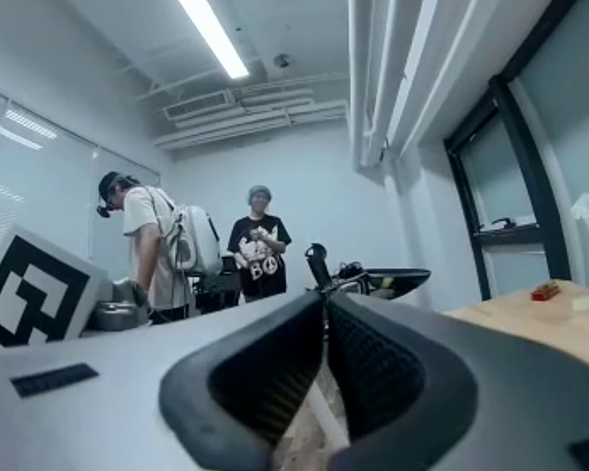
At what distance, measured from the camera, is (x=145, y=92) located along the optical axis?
116.43 inches

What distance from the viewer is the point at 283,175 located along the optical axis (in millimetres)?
3251

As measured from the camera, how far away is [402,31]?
0.881m

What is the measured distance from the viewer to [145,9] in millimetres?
1706

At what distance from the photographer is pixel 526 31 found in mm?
601

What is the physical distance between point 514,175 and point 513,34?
33.01 inches

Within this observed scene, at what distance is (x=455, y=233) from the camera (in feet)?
6.037

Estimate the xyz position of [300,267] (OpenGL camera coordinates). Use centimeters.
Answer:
(6.8, -38.7, -313.5)

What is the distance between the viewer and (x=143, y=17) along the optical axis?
1.794 meters

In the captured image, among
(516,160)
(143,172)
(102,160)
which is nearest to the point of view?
(516,160)

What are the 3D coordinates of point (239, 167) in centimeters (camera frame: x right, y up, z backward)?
(-76.5, 89.6, -340.1)

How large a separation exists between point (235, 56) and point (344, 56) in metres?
1.382

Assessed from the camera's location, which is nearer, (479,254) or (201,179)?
(479,254)

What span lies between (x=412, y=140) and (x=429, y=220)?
738 mm

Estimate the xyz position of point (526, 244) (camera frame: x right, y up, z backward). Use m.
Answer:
(1.368, -0.133, -1.209)

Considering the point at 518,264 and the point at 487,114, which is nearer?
the point at 487,114

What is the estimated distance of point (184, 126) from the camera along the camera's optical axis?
3090 mm

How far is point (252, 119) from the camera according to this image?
2.946m

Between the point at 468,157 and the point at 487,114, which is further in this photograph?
the point at 468,157

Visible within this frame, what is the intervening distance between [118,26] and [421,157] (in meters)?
3.259

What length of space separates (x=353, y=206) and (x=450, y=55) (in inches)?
83.66

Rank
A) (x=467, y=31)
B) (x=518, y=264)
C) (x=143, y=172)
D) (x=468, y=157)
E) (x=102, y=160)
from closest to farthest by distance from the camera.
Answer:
(x=467, y=31)
(x=518, y=264)
(x=468, y=157)
(x=102, y=160)
(x=143, y=172)

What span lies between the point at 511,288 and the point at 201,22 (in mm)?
2993
